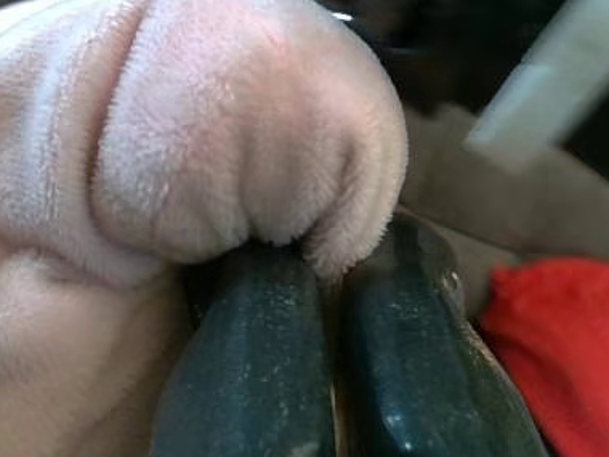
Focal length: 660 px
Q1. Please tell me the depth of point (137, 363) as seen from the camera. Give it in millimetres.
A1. approx. 83 mm

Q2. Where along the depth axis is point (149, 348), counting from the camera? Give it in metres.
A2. approx. 0.084 m

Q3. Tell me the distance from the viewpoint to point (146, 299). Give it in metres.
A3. approx. 0.081 m

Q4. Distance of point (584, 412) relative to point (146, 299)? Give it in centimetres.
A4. approx. 82.0 cm

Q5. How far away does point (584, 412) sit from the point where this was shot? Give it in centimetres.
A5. approx. 79.3 cm

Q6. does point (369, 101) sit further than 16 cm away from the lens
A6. no

